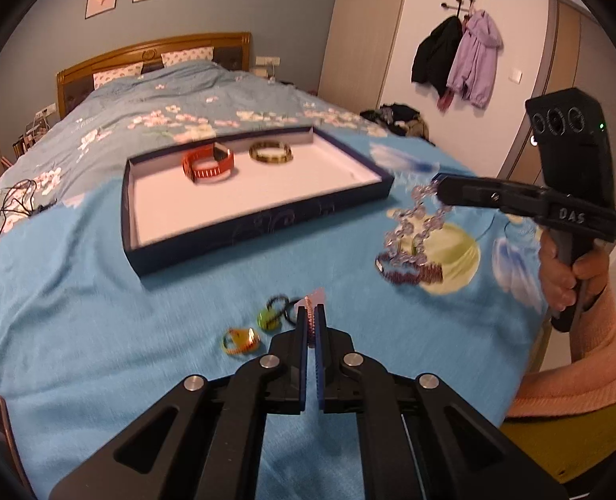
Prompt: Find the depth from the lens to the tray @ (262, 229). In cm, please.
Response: Approx. 21.4 centimetres

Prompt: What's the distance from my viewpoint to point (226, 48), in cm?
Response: Approx. 147.2 centimetres

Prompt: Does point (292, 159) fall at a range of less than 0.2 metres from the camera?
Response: Nope

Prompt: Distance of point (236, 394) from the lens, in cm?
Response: Approx. 6.2 centimetres

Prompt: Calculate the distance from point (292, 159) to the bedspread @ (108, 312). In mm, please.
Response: Approx. 298 millimetres

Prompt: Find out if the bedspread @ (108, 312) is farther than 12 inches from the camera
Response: Nope

